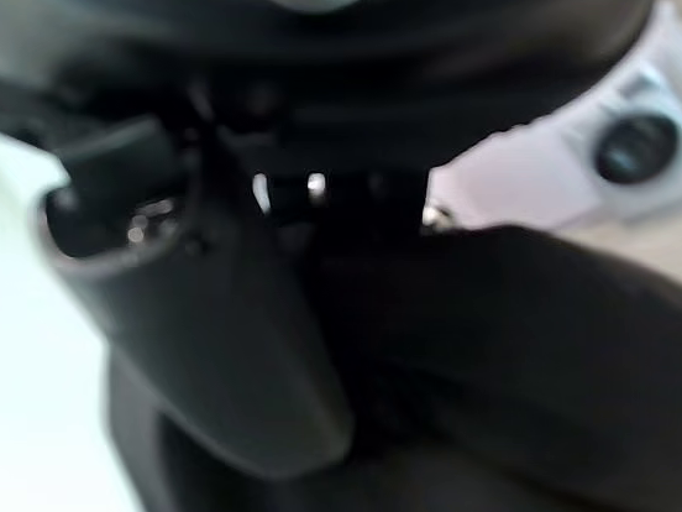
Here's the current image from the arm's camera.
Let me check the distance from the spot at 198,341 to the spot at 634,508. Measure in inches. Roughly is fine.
4 in

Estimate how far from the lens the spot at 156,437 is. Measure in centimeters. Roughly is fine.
9 cm

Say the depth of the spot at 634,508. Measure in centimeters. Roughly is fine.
9 cm

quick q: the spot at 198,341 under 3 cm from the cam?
No

